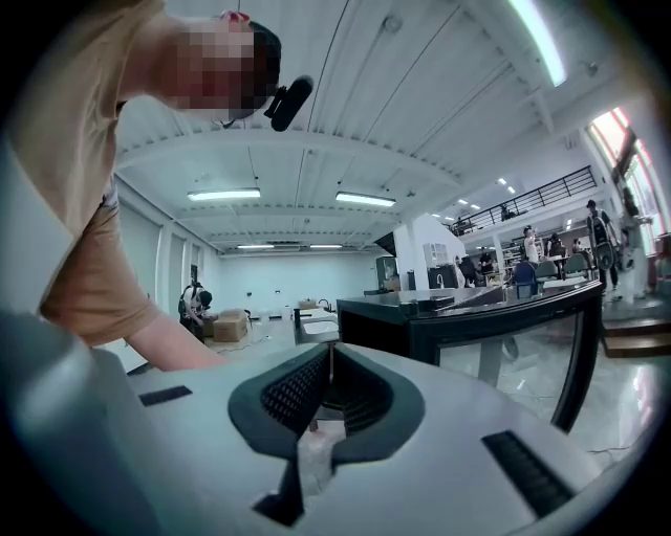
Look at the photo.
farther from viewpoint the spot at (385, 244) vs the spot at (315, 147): The spot at (385, 244).
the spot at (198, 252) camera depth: 4.1 m.
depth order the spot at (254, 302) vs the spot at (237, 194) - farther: The spot at (254, 302).
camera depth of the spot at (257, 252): 4.8 m.
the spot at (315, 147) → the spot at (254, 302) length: 4.7 m.
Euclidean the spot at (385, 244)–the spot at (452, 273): 2.3 m.
